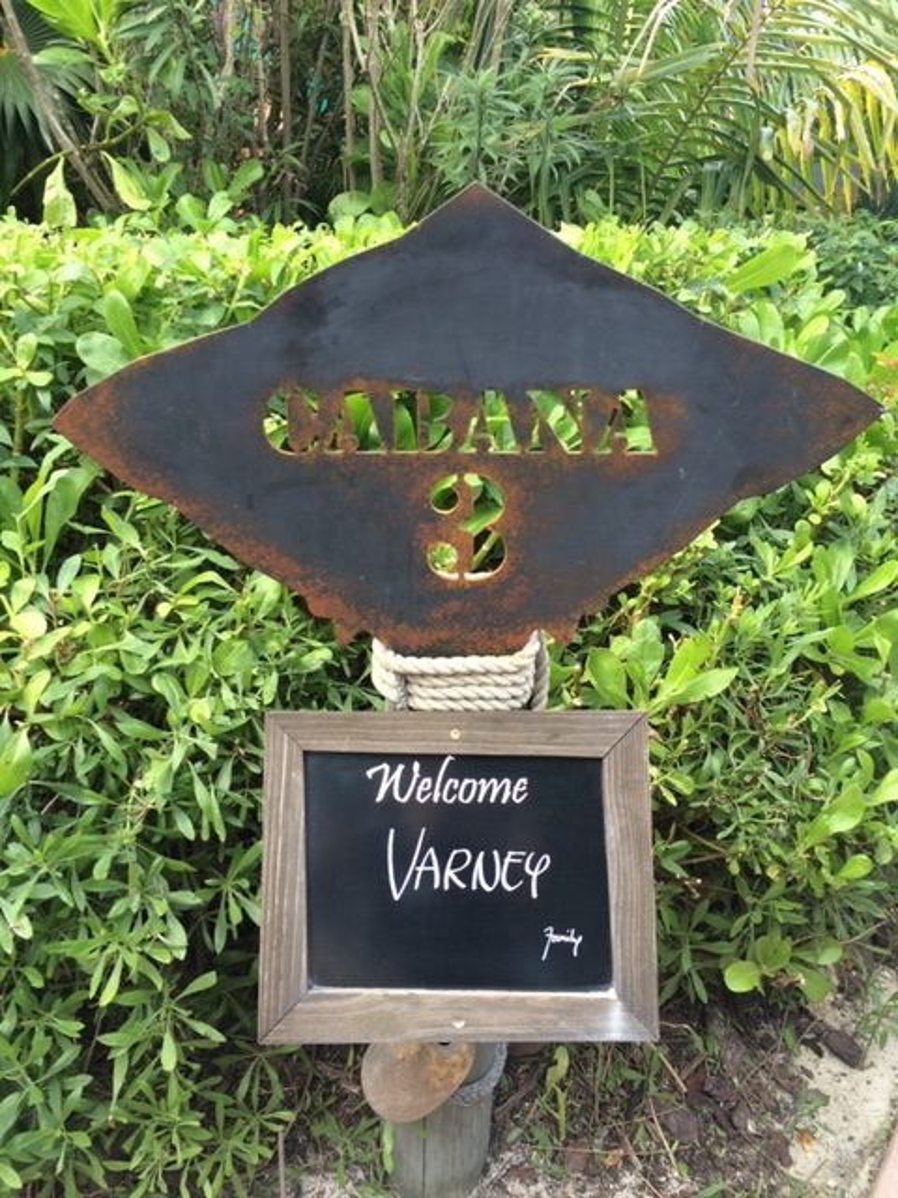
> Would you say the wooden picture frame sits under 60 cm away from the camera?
No.
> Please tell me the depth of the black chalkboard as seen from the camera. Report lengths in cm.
Approximately 156 cm.
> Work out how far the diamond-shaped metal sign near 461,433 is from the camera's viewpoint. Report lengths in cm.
Approximately 147 cm.
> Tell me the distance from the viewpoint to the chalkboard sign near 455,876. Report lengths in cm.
Approximately 156 cm.
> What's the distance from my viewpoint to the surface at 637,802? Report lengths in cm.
Approximately 155 cm.
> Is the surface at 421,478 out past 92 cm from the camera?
Yes.
